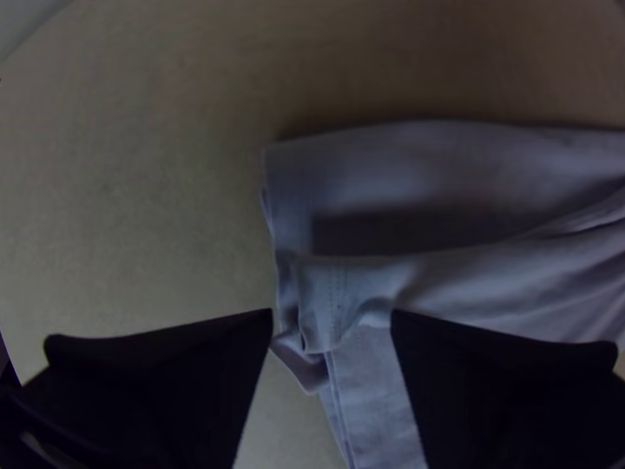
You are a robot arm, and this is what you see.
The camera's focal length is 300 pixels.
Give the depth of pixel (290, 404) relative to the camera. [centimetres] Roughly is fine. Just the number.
15
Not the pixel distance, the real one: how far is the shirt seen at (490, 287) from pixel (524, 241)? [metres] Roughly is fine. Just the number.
0.04
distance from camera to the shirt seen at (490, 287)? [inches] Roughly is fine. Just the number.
5
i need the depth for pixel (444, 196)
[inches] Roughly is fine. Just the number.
5
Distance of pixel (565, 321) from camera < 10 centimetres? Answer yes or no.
no
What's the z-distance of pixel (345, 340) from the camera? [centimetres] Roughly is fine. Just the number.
14
